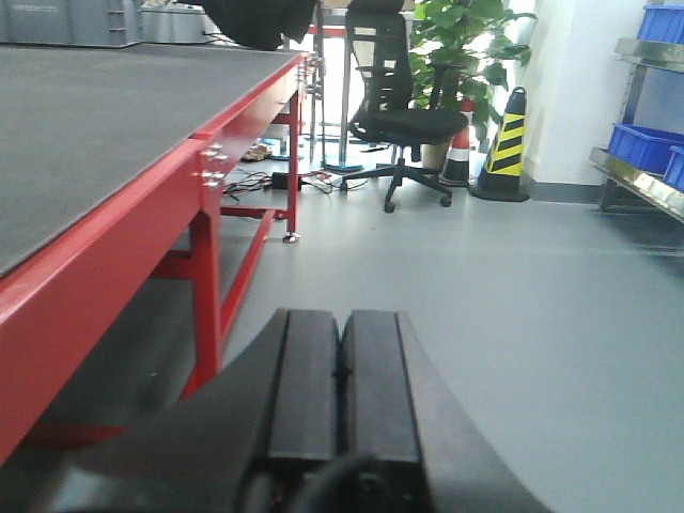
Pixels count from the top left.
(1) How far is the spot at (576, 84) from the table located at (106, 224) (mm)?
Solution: About 2860 mm.
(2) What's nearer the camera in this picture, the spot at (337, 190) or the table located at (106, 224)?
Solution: The table located at (106, 224).
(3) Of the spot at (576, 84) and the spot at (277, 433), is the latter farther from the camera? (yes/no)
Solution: No.
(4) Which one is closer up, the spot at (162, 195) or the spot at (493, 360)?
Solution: The spot at (162, 195).
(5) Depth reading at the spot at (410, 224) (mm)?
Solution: About 2642 mm.
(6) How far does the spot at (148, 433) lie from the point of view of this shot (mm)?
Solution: About 75 mm.
